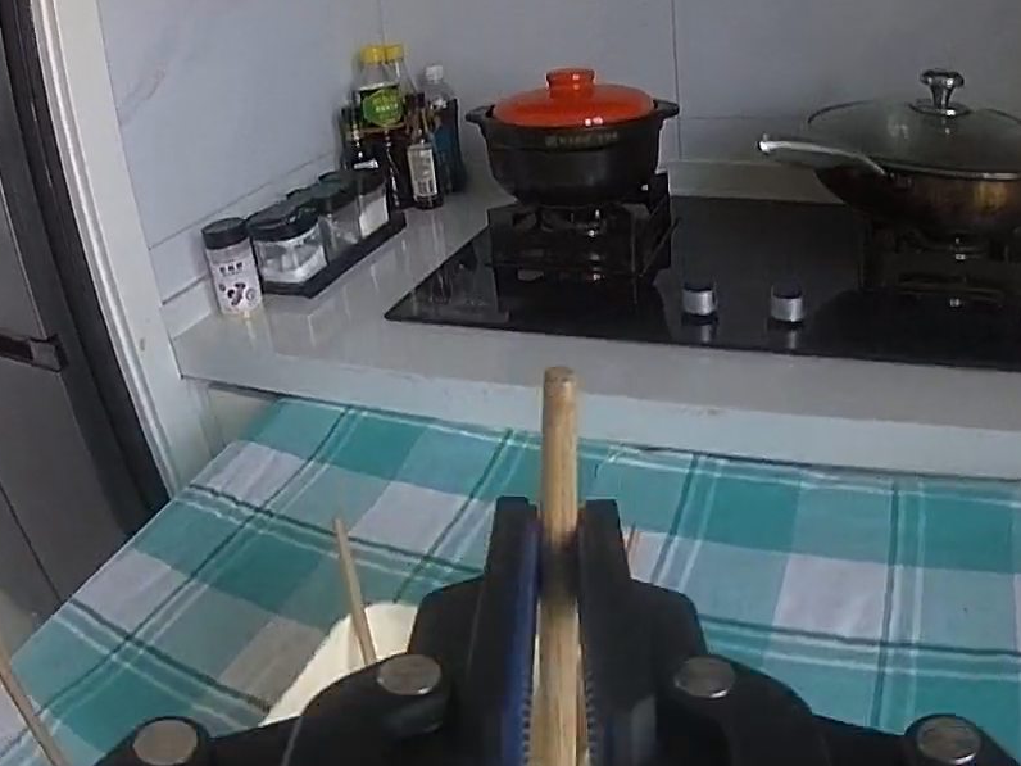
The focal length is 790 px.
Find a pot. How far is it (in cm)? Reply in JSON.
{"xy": [576, 137], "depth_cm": 83.8}
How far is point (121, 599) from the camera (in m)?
0.547
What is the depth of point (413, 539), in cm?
60.9
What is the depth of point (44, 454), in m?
1.011
